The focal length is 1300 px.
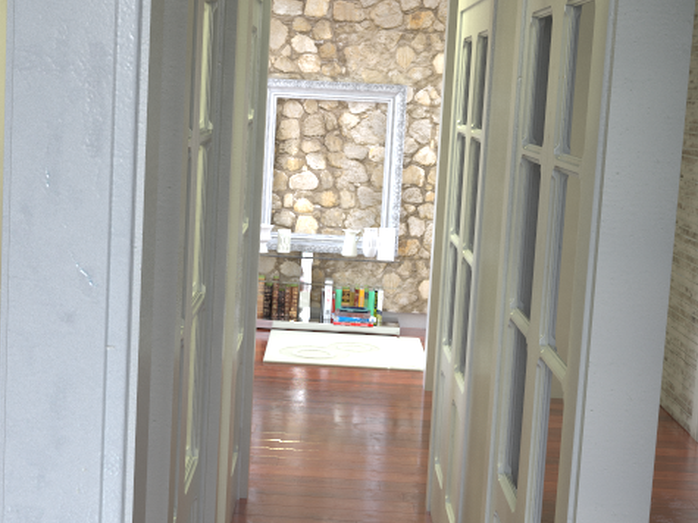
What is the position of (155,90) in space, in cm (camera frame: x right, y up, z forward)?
(-19, 17, 127)

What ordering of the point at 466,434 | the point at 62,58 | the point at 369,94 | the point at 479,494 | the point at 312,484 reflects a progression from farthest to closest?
the point at 369,94, the point at 312,484, the point at 466,434, the point at 479,494, the point at 62,58

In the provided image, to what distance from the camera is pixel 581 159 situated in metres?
2.72

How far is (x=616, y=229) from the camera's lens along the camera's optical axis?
242cm

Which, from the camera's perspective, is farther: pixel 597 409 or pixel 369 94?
pixel 369 94

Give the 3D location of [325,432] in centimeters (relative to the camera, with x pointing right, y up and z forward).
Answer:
(-12, -88, 669)

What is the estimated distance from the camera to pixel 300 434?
21.7 feet

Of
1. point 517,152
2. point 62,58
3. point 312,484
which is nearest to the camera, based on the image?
point 62,58

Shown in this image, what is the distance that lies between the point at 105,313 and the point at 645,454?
4.98ft

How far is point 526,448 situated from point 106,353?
6.64 feet

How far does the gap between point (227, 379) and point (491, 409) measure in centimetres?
90

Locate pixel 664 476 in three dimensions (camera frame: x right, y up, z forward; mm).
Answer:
(1500, -1025, 6286)

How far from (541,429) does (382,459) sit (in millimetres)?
3287

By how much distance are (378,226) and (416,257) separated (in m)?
0.37

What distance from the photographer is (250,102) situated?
17.1ft

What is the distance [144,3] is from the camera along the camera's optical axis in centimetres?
121

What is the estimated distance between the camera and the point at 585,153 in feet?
8.52

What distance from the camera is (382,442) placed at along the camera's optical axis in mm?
6564

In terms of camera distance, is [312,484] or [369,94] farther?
[369,94]

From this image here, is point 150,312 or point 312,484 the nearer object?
point 150,312

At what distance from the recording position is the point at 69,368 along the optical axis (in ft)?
4.01

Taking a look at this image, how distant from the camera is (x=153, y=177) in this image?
130cm

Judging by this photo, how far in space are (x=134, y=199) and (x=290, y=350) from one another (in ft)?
24.5
